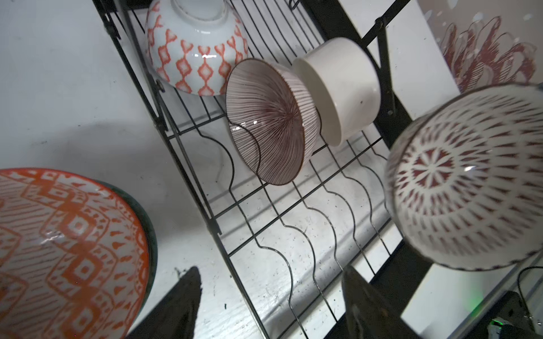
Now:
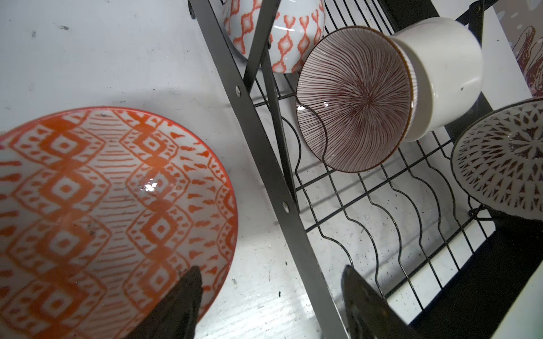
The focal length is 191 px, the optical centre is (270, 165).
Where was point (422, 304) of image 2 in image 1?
hidden
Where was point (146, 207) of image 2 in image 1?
[66, 252]
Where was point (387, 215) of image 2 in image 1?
[323, 216]
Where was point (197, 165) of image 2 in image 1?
[109, 206]
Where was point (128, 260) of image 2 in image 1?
[49, 307]
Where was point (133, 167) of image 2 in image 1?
[46, 215]
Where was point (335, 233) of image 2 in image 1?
[278, 239]
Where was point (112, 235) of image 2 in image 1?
[29, 286]
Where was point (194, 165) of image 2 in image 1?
[107, 206]
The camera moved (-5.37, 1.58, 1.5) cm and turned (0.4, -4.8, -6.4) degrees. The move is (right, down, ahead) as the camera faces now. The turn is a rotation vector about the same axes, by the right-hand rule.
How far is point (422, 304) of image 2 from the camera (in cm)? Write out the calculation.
Match in image 1: hidden, so can't triangulate
Depth by eye ≈ 21.7 cm
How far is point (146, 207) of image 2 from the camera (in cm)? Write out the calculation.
Match in image 1: (66, 252)
Lens distortion: small
With the camera's turn undone = (66, 252) rotated by (-0.4, 4.8, 6.4) degrees = (89, 226)
Parallax in x = 89 - 146 = -57 px
Pixels from centre = 89 - 270 = -181 px
Depth = (focal length * move right - pixels from centre * move ahead) / parallax = (191 * (-5.37) - (-181) * 1.5) / (-57) = (-1025.67 - (-271.5)) / (-57) = -754.17 / (-57) = 13.2 cm
